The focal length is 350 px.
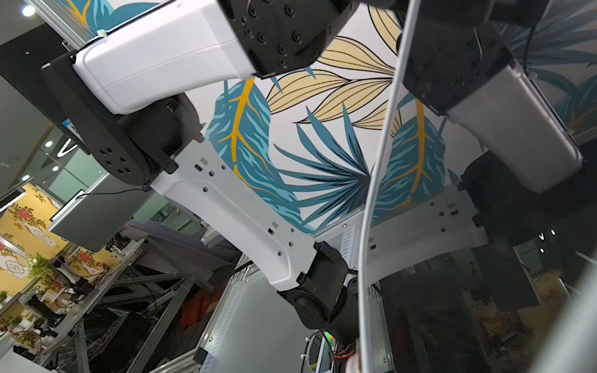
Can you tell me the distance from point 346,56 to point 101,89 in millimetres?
391

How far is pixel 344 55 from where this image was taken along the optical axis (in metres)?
0.61

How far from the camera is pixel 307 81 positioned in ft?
2.16

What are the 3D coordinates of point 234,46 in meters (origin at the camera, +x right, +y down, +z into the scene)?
(-0.043, -0.094, 0.269)

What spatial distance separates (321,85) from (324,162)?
0.16m

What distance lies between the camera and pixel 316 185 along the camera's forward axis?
79.2 centimetres

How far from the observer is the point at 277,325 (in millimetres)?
704

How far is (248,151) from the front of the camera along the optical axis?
2.596ft

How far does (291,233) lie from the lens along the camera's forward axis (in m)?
0.45

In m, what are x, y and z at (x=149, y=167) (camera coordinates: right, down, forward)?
(-0.144, -0.017, 0.383)

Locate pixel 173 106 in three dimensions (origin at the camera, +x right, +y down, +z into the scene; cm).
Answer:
(-12.2, -7.5, 38.7)

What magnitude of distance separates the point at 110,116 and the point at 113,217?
0.70 meters

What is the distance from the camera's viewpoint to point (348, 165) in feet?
2.42

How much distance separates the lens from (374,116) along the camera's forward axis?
0.66m

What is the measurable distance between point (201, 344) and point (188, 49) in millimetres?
787

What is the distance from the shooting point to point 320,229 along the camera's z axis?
0.86 m

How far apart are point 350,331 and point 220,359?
414 mm
